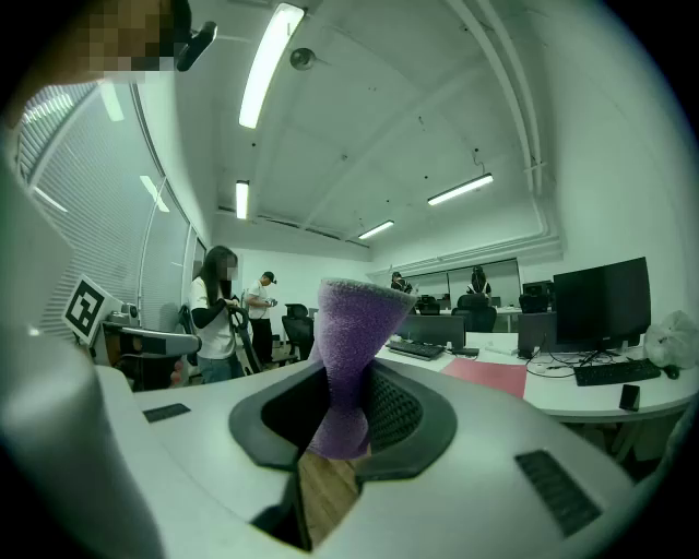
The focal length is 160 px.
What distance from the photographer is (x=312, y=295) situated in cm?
453.9

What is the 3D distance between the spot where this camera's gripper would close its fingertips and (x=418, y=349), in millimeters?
1195

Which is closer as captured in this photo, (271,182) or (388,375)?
(388,375)

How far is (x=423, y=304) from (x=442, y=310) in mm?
853

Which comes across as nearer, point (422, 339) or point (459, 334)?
point (459, 334)

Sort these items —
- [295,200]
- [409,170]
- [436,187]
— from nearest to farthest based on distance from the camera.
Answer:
[409,170] < [436,187] < [295,200]

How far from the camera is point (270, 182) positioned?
299.4cm

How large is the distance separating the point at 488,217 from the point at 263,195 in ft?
16.433

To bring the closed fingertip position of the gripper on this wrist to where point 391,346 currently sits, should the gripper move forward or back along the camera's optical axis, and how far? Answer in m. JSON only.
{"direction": "forward", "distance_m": 1.126}

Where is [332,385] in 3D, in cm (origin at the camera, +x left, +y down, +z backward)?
(0.9, 6.4, -8.6)

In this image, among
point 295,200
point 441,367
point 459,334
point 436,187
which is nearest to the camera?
point 441,367

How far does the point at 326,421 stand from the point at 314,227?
507.6 centimetres

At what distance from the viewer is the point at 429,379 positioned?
0.216 ft

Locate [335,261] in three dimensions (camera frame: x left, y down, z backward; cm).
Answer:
(38.4, -48.0, -519.4)

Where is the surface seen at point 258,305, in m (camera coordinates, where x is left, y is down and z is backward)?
(1.418, 0.453, -2.404)

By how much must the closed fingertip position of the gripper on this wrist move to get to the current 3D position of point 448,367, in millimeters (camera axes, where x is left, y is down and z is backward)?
(-590, 475, -694)

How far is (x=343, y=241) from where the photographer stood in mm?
5551

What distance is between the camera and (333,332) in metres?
0.087

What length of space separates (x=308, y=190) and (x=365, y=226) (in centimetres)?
208.3

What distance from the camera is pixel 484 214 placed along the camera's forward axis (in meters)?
2.805

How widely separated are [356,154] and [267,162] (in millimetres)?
1535

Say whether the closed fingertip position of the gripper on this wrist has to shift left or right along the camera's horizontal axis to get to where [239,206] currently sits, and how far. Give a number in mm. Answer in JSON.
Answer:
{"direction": "left", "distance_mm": 1899}

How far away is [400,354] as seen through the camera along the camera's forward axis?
1132mm

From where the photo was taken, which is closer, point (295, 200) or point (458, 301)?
point (458, 301)

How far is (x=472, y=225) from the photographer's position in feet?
10.017

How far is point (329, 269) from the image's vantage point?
5.008 m

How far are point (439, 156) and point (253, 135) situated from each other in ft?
10.027
